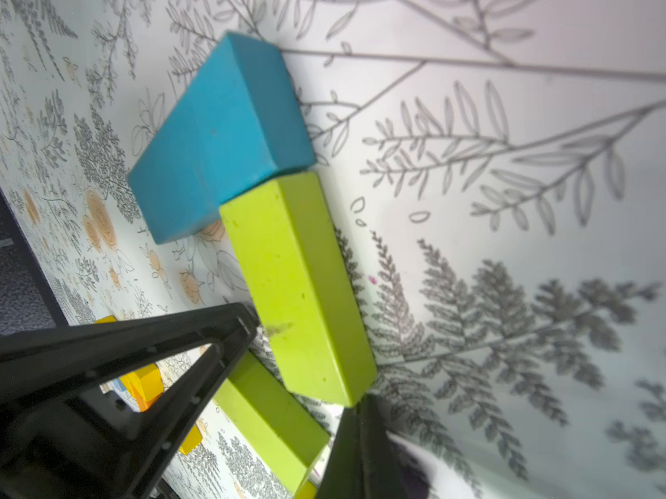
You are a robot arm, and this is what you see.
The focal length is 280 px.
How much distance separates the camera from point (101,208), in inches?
about 8.1 in
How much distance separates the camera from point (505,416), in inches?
about 2.5 in
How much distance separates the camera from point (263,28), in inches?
about 2.9 in
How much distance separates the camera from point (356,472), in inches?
about 2.5 in
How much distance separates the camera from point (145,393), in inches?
about 10.0 in
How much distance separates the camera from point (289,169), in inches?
about 2.7 in
